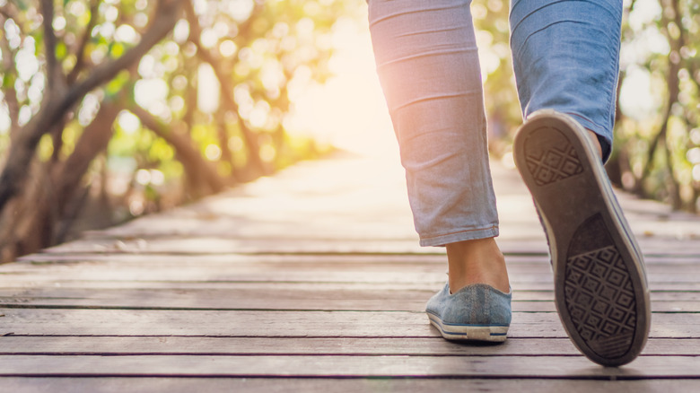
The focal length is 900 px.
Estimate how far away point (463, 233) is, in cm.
90.3
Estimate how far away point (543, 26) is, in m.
0.882
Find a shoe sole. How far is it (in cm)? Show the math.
Location: (585, 240)
Edge pixels: (542, 110), (625, 363)
Apparent span = √((625 - 542)² + (363 - 110)²) = 266 px
Physical span ≈ 23.7 cm
Distance = focal length · physical span / apparent span = 900 · 23.7 / 266 = 80.2 cm
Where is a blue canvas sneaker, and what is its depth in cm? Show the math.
Location: (471, 313)
Edge pixels: (425, 310), (510, 315)
Apparent span = √((510 - 425)² + (315 - 310)²) = 85 px
Physical span ≈ 8.6 cm
Distance = focal length · physical span / apparent span = 900 · 8.6 / 85 = 91.1 cm
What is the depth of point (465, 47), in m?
0.915
